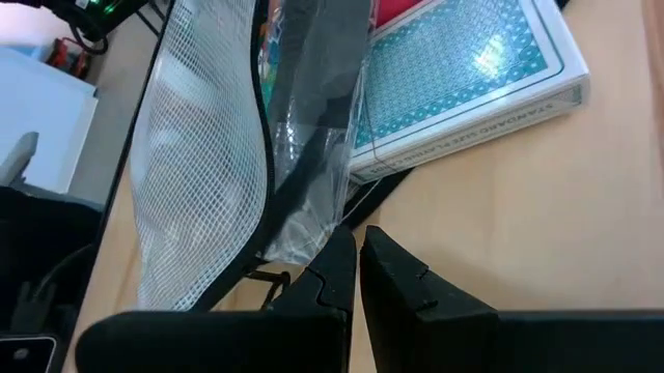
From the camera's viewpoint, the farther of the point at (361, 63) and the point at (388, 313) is the point at (361, 63).
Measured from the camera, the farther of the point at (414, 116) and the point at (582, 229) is the point at (414, 116).
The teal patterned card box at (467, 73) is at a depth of 13 cm.
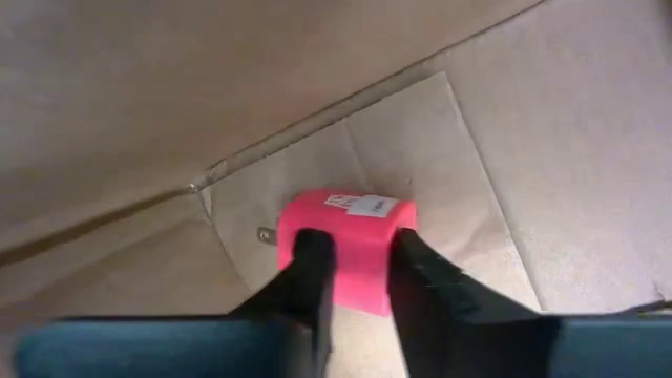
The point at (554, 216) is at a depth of 12 cm.
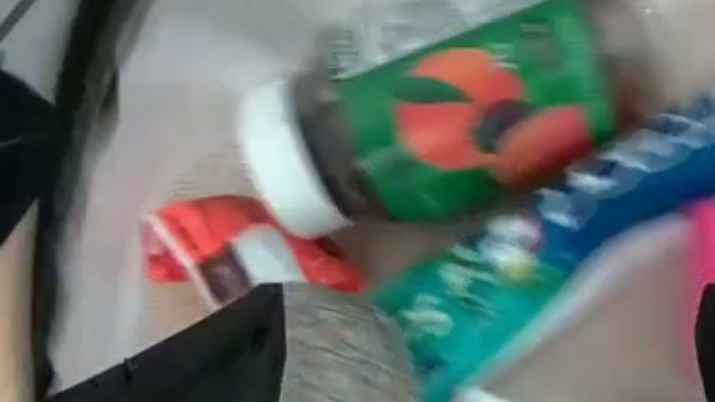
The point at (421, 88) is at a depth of 18 cm.
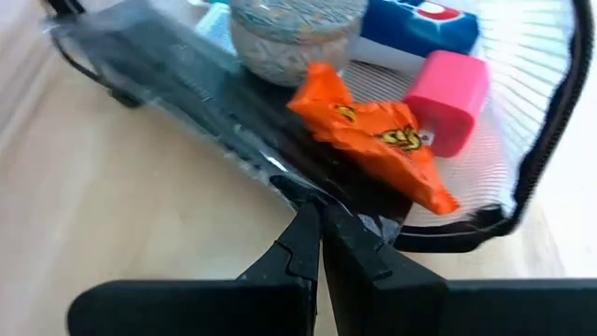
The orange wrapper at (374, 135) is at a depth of 11 cm.
